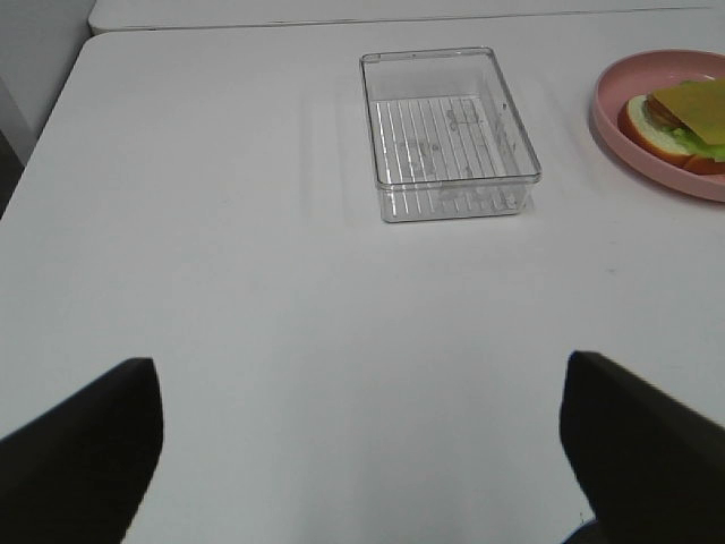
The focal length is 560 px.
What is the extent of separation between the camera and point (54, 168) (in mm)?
528

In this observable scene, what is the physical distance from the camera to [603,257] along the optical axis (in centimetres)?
45.3

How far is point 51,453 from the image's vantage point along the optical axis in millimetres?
81

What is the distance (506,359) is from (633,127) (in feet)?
0.903

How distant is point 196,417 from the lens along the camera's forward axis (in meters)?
0.369

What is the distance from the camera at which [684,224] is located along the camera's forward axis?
0.475 meters

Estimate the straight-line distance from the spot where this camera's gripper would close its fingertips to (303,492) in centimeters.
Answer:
24.9

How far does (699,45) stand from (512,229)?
15.18 inches

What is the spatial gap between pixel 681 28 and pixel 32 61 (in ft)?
2.399

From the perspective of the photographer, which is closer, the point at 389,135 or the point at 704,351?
the point at 704,351

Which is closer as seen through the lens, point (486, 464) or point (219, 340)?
point (486, 464)

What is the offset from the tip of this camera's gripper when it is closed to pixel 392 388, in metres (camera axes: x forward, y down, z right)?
(0.260, 0.064, 0.022)

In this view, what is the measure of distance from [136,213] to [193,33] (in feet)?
0.980

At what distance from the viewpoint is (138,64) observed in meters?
0.640

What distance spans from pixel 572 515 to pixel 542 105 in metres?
0.401

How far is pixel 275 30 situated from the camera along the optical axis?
2.245ft

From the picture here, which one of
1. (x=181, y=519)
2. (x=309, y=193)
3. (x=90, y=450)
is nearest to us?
(x=90, y=450)

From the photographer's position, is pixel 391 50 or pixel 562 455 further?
pixel 391 50

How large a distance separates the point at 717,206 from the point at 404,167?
273 mm

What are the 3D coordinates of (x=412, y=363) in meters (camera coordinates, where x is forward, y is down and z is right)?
(0.393, 0.081, 0.037)

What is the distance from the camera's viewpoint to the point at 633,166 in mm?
507

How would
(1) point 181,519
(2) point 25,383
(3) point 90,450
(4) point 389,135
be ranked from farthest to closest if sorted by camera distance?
(4) point 389,135
(2) point 25,383
(1) point 181,519
(3) point 90,450

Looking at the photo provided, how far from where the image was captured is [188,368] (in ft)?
1.286

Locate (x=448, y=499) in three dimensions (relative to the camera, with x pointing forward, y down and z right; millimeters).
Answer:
(335, 150, 52)

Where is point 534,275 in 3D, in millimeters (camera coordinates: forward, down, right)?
(442, 23, 137)

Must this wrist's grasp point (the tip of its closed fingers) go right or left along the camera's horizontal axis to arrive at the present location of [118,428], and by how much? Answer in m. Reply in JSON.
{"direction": "left", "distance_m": 0.043}

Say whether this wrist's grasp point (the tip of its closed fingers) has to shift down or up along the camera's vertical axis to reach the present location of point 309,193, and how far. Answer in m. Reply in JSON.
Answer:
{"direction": "up", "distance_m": 0.081}
